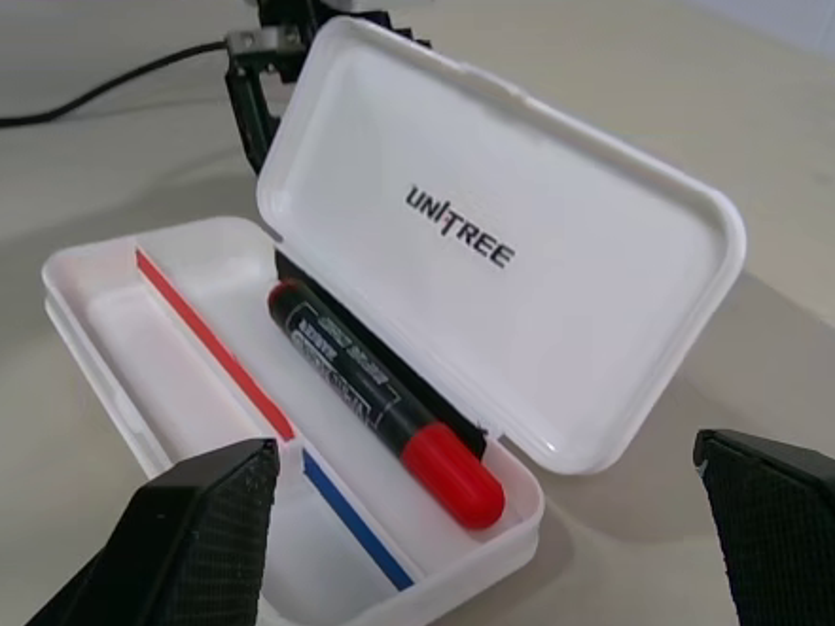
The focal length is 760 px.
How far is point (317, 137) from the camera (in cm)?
24.9
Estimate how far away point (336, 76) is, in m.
0.242
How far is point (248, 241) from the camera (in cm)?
27.2
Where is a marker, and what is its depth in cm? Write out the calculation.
Location: (430, 451)
Opposite edges: (366, 423), (403, 388)
Size in the image = √((403 − 366)² + (423 − 388)²) = 51 px
Physical size ≈ 1.4 cm
Distance from the camera = focal length × physical size ÷ size in the image = 760 × 1.4 ÷ 51 = 20.9 cm
